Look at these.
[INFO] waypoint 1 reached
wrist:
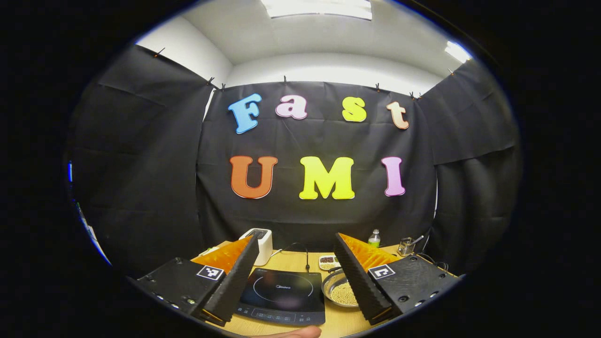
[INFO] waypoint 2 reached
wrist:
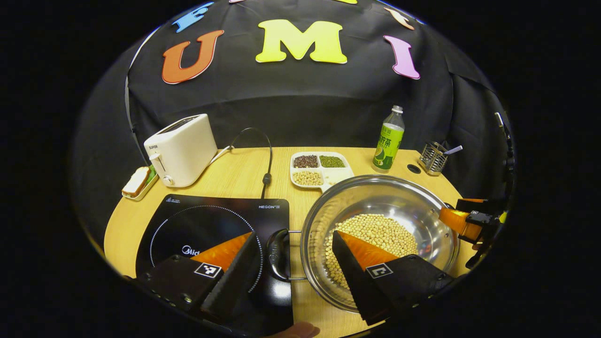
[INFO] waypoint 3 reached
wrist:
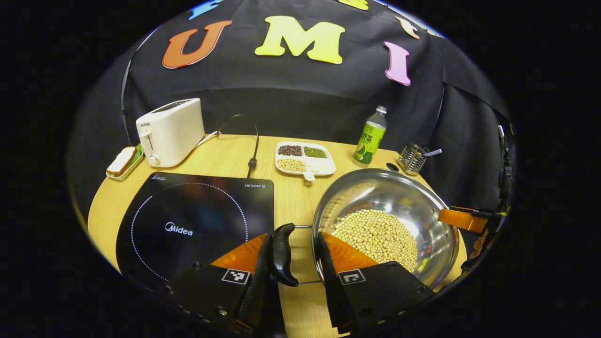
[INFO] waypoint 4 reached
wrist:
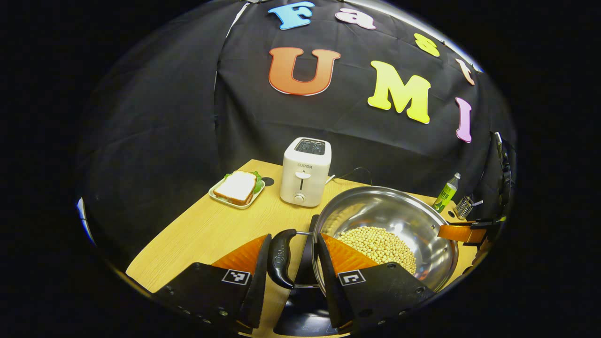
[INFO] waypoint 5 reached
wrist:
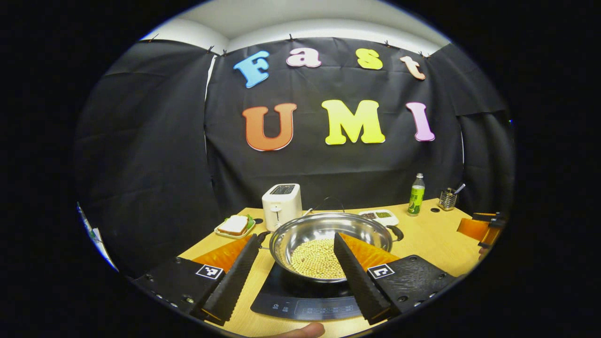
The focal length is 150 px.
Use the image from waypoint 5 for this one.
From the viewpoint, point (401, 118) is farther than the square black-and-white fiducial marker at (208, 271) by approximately twenty-four inches.
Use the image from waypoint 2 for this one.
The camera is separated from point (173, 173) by ten inches.
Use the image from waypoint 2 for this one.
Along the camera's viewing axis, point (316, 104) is nineteen inches out.
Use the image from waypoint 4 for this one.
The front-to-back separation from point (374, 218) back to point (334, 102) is twelve inches.
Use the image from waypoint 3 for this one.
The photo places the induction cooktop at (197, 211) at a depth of seven inches.
